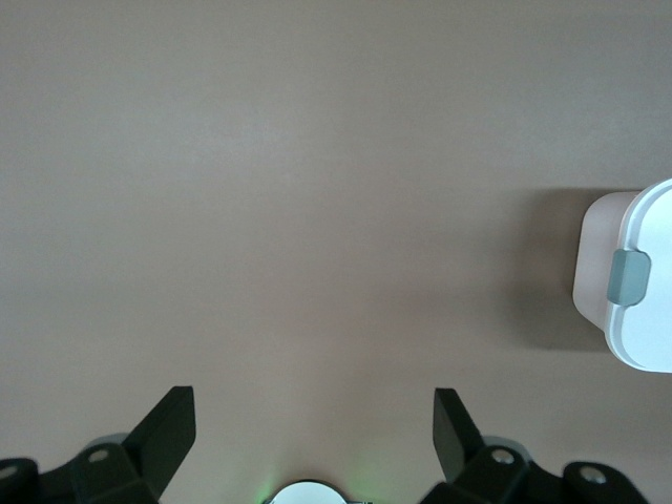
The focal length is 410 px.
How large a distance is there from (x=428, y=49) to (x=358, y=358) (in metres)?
0.48

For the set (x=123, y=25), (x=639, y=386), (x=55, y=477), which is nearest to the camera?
(x=55, y=477)

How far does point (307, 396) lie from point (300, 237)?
0.27 meters

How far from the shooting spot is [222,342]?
67.0 centimetres

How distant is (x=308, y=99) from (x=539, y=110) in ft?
1.10

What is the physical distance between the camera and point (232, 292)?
653mm

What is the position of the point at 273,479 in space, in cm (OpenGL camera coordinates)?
(-11.6, -39.4, -71.5)

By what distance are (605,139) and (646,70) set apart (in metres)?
0.10

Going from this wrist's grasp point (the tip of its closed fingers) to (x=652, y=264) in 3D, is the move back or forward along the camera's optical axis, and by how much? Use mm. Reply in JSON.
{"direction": "forward", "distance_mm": 300}

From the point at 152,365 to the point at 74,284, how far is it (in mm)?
185

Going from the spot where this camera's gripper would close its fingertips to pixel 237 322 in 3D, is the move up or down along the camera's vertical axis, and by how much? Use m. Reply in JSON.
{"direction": "down", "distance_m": 0.046}

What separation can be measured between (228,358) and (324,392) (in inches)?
6.70

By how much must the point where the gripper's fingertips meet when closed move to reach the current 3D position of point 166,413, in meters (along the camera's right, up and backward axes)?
(-0.045, 0.012, 0.036)

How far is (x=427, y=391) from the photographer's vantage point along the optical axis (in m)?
0.67

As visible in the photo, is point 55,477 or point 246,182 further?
point 246,182

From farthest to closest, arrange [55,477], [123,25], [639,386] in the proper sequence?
[639,386], [123,25], [55,477]

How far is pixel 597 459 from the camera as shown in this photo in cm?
68.5

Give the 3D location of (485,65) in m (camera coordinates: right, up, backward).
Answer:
(0.209, 0.272, -0.576)

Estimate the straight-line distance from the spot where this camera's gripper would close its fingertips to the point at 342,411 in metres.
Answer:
0.56

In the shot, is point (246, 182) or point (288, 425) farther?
point (288, 425)

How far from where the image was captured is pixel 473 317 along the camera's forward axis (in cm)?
64.7

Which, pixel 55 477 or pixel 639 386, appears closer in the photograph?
pixel 55 477

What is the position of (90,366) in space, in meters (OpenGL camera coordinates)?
(-0.423, -0.188, -0.687)

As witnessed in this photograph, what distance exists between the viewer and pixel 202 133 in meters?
0.61

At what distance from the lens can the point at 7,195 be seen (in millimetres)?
636

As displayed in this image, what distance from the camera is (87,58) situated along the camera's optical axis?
594 millimetres

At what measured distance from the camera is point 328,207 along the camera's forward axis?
62.2cm
